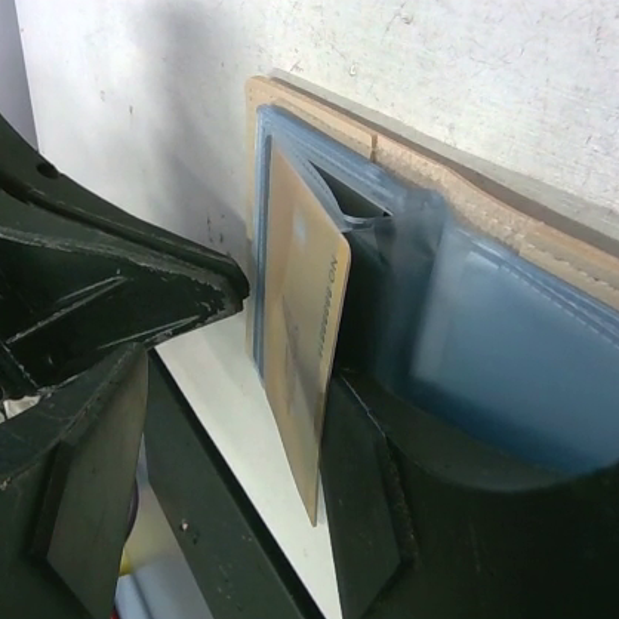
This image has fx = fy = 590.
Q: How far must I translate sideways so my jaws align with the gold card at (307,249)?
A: 1.9 centimeters to the right
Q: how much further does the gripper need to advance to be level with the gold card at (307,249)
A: 1.2 centimeters
